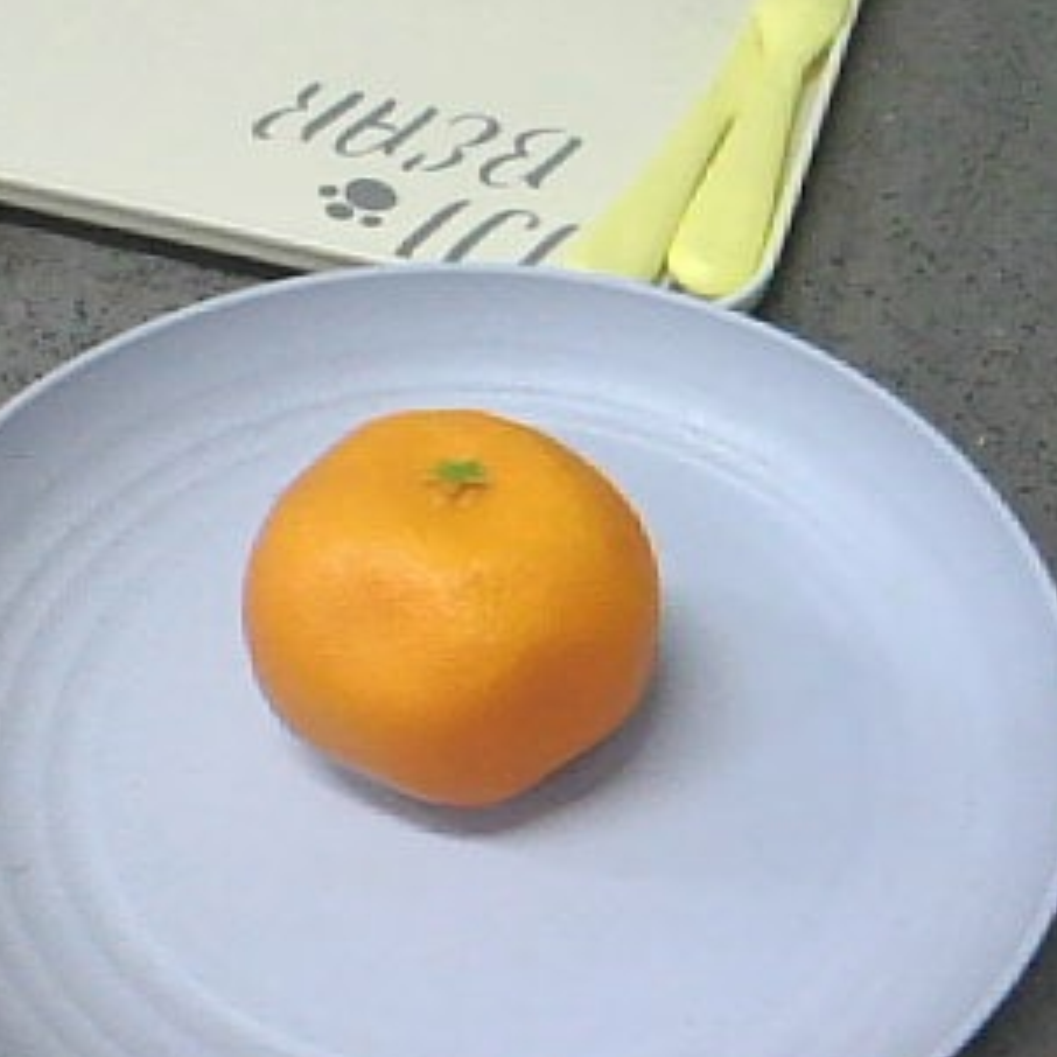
Operator: What's the orange's width?
a: 4 centimeters b: 7 centimeters
Robot: b: 7 centimeters
Operator: Between the orange at pixel x=453, y=603 and the plate at pixel x=159, y=883, how far is it?
a: 8 centimeters b: 14 centimeters c: 4 centimeters
Robot: a: 8 centimeters
Operator: Could you estimate how far the plate is from the camera?
a: 31 centimeters b: 16 centimeters c: 8 centimeters
Robot: a: 31 centimeters
Operator: For my depth test, please say which of the orange and the pale yellow utensil is the farther object.
a: the pale yellow utensil b: the orange
Robot: a: the pale yellow utensil
